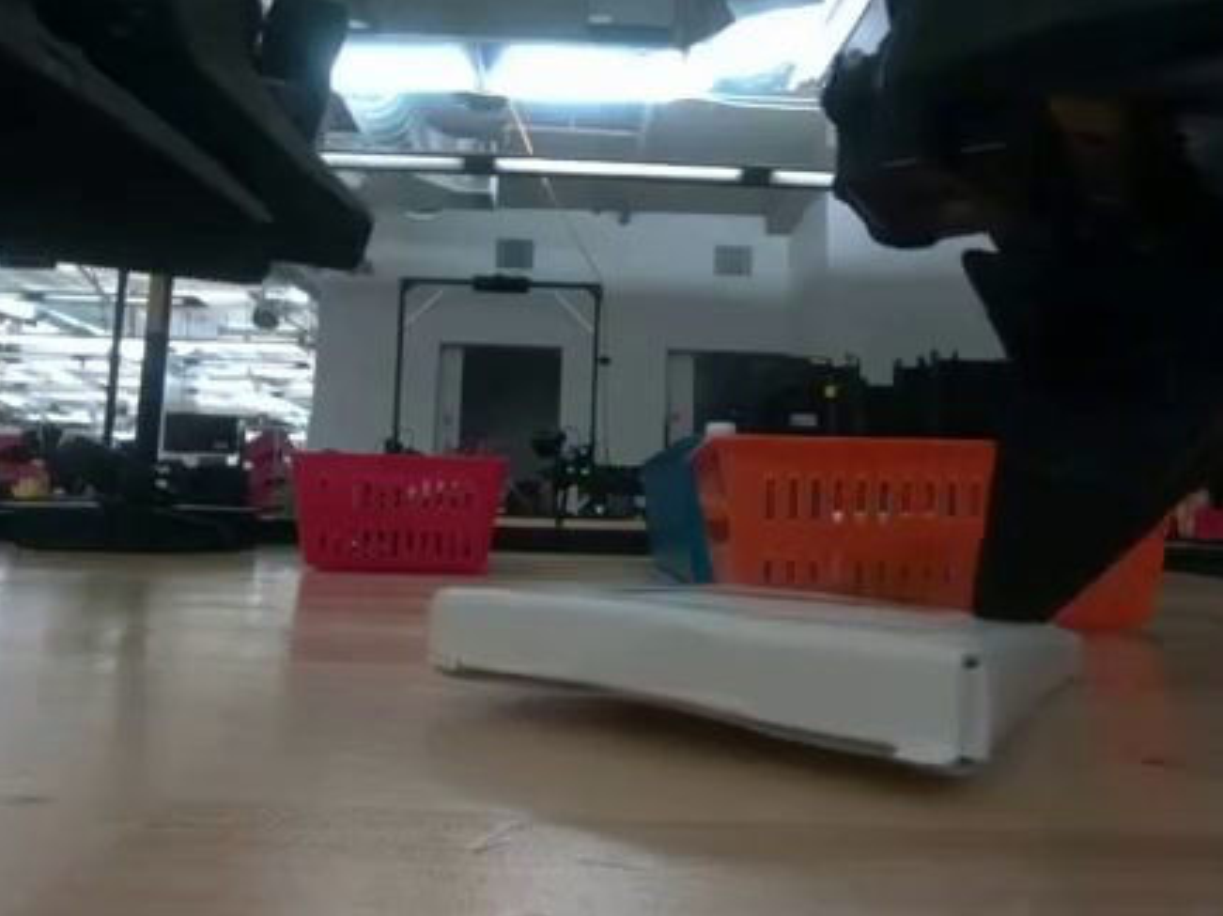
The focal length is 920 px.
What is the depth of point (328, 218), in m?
0.170
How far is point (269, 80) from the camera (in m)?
0.249
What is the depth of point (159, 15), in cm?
18.4
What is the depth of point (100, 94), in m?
0.147
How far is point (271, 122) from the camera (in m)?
0.181
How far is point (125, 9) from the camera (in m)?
0.201
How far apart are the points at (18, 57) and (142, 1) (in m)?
0.053
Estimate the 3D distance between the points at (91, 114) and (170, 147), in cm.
1.2
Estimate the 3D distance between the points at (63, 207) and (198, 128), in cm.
4.2
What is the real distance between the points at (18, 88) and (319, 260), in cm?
5.3
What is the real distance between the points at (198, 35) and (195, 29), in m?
0.001
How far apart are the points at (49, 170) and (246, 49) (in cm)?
7.8
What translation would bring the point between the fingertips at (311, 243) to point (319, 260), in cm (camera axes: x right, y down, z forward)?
-0.2, 0.1, 1.3
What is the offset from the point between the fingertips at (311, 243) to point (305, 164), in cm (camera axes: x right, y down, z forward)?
-0.5, -1.7, 1.3
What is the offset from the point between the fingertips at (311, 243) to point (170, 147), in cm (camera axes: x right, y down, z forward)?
-1.8, -1.3, -1.4
